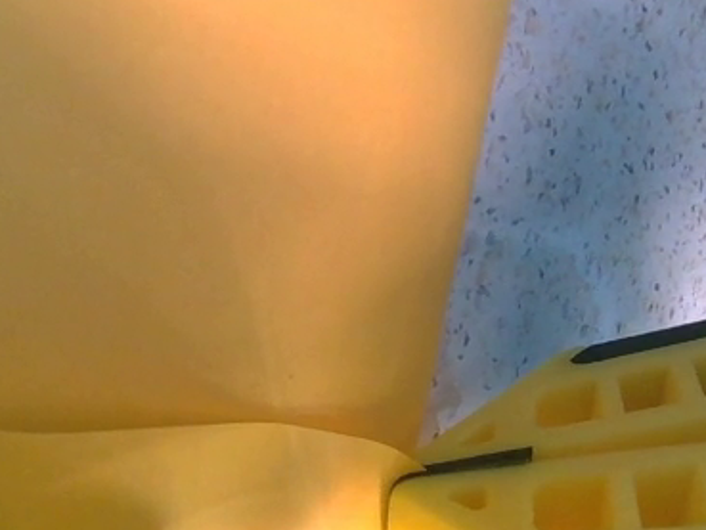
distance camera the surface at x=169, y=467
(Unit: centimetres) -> 9.2cm
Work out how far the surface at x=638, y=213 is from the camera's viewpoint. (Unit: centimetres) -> 18.1cm
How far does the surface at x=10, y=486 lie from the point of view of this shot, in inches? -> 3.1in
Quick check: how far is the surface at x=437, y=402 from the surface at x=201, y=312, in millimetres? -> 55mm
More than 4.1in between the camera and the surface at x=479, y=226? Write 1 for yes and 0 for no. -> 1
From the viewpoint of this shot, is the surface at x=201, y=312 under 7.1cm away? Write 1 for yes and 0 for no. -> 0
